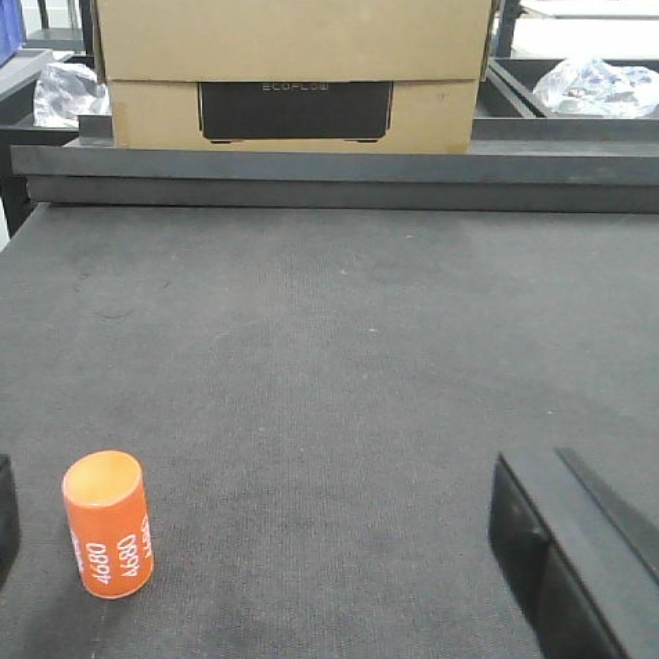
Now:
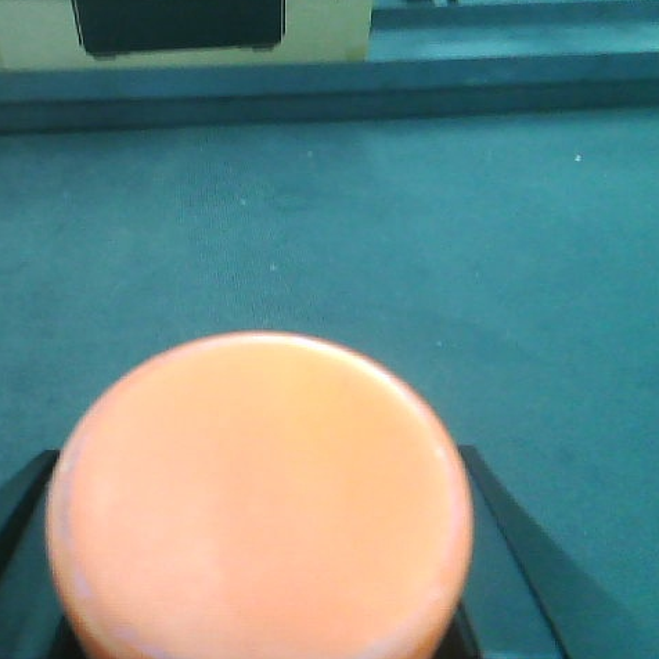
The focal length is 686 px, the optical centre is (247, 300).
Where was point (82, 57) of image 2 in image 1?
[200, 140]
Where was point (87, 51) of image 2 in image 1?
[205, 136]
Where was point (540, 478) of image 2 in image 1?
out of view
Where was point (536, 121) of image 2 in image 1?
[641, 221]
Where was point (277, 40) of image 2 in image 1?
[382, 135]
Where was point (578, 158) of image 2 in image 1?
out of view
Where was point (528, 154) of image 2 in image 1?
[635, 249]
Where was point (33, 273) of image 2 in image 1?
[139, 319]
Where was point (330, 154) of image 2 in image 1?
[429, 237]
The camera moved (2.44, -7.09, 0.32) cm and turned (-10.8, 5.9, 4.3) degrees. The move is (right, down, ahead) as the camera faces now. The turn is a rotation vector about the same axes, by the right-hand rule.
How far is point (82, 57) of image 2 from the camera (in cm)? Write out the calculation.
In image 1: (200, 140)
Lens distortion: small
With the camera's turn undone = (200, 140) rotated by (10.8, -5.9, -4.3) degrees = (105, -1)
Disparity in y = -1 - 57 = -58 px
Pixels from centre = -1 - 300 = -301 px
Depth = (focal length * move down - pixels from centre * move ahead) / disparity = (686 * (-7.09) - (-301) * 0.32) / (-58) = (-4863.74 - (-96.32)) / (-58) = -4767.42 / (-58) = 82.2 cm
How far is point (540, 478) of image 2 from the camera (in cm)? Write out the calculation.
In image 1: out of view, so can't triangulate
Estimated depth: about 48.4 cm
